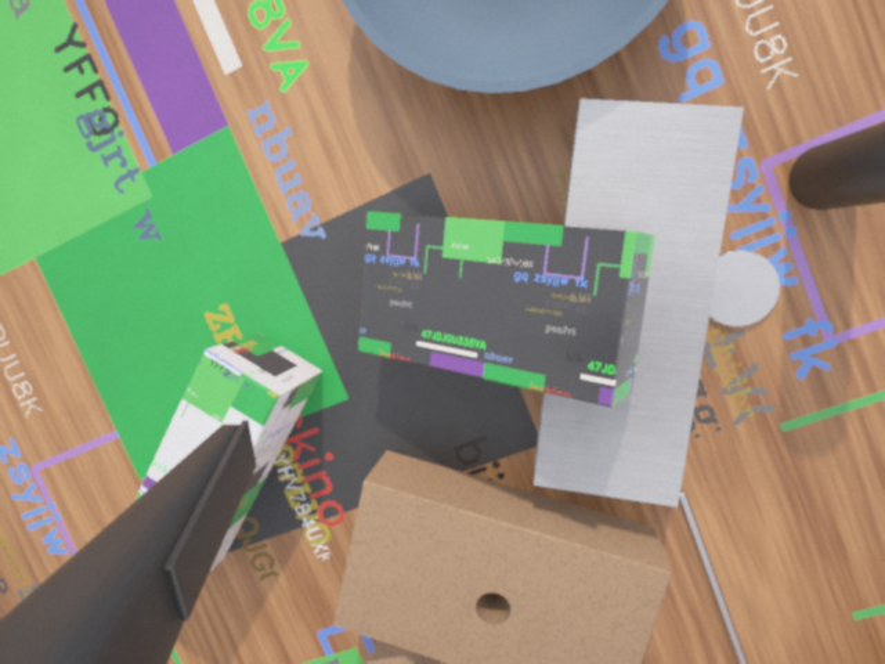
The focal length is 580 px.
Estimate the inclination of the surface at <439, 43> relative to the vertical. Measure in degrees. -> Roughly 46 deg
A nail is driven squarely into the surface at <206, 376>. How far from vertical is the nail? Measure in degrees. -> Roughly 0 deg
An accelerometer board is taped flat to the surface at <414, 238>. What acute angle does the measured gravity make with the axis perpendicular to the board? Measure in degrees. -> Roughly 21 deg
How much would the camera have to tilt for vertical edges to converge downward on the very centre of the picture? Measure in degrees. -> Roughly 13 deg
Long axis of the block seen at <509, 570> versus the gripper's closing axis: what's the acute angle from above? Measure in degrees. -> Roughly 13 deg
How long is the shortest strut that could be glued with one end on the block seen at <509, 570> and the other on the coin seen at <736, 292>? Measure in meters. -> Roughly 0.073 meters
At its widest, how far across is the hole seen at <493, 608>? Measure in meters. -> Roughly 0.011 meters
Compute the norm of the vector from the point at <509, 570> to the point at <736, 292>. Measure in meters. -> Roughly 0.112 meters
